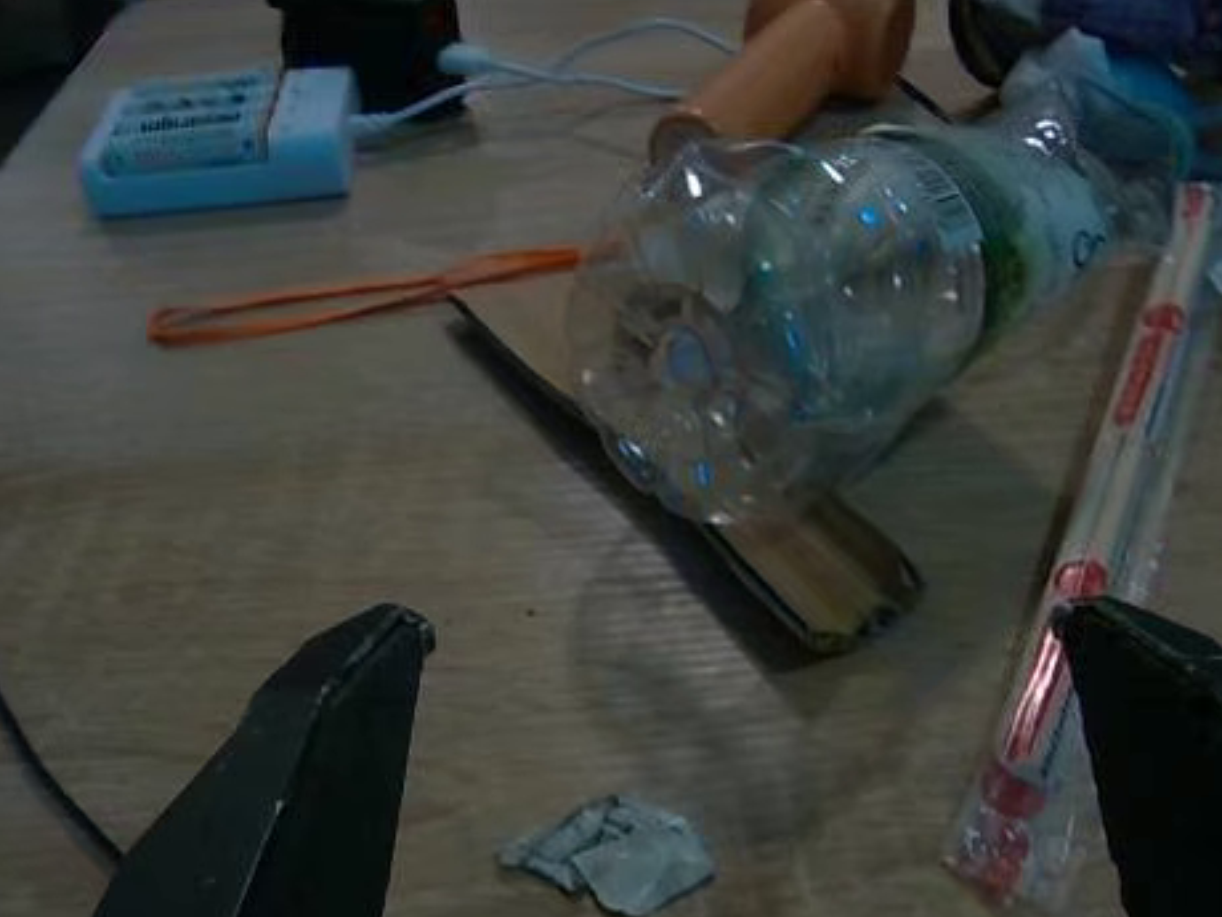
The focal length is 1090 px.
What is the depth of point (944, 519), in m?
0.24
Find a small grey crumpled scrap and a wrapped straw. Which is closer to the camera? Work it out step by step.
Small grey crumpled scrap: at (607, 851), depth ≈ 18.6 cm
Wrapped straw: at (1111, 501), depth ≈ 24.3 cm
Compare the depths: 18.6 < 24.3
Closer: small grey crumpled scrap
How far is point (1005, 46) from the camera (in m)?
0.37
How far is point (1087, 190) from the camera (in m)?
0.23
